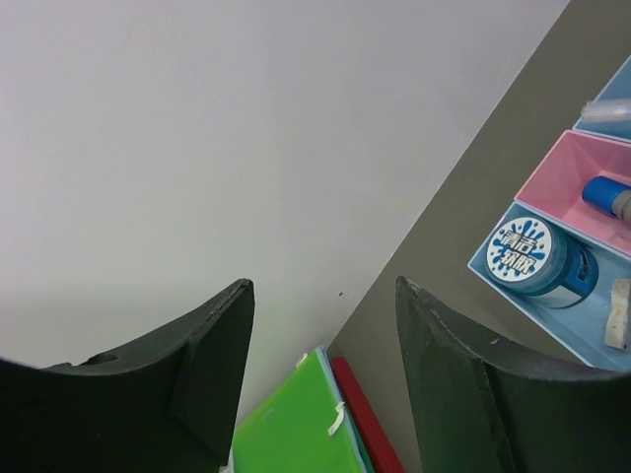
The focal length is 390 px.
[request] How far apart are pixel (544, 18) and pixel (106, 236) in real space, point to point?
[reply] 61.4 centimeters
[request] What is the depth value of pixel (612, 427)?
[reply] 4.1 centimeters
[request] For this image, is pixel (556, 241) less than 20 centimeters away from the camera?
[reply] No
